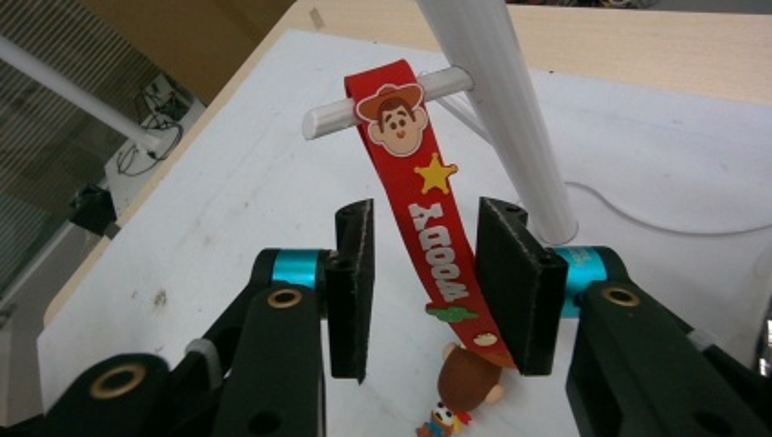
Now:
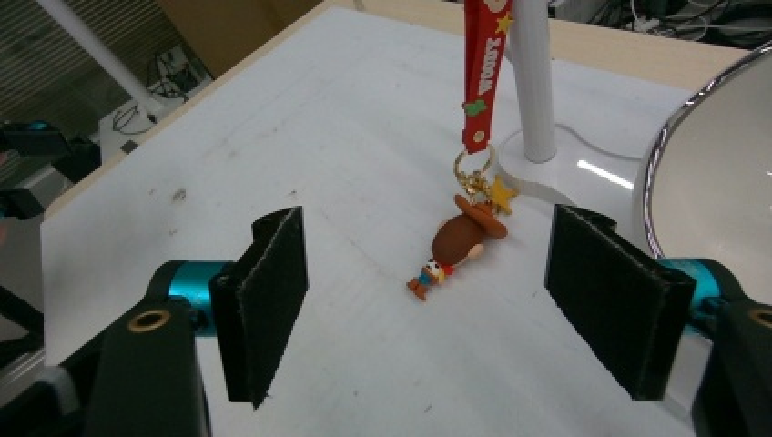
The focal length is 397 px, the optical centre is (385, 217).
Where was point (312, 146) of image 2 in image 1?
[287, 225]
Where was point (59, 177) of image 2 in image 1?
[80, 233]
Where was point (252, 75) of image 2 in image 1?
[216, 131]
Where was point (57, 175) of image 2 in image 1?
[77, 231]
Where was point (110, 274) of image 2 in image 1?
hidden
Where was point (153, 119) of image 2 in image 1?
[153, 155]
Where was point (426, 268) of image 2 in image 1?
[436, 416]
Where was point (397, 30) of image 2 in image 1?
[361, 52]
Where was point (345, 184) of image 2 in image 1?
hidden
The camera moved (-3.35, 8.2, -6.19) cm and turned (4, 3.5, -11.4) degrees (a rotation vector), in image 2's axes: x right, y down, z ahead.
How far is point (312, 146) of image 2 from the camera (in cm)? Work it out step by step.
In image 1: (287, 225)
Lens distortion: small
Corrected for the turn = (287, 225) rotated by (-4, -3.5, 11.4) degrees = (258, 231)
Disparity in y = 231 - 146 = 85 px
Pixels from centre = 231 - 217 = 14 px
Depth = (focal length * move down - pixels from centre * move ahead) / disparity = (397 * 8.2 - 14 * (-6.19)) / 85 = (3255.4 - (-86.66)) / 85 = 3342.06 / 85 = 39.3 cm
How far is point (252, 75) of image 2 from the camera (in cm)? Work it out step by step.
In image 1: (216, 131)
Lens distortion: small
Corrected for the turn = (216, 131) rotated by (-4, -3.5, 11.4) degrees = (208, 123)
Disparity in y = 123 - 75 = 48 px
Pixels from centre = 123 - 217 = -94 px
Depth = (focal length * move down - pixels from centre * move ahead) / disparity = (397 * 8.2 - (-94) * (-6.19)) / 48 = (3255.4 - 581.86) / 48 = 2673.54 / 48 = 55.7 cm
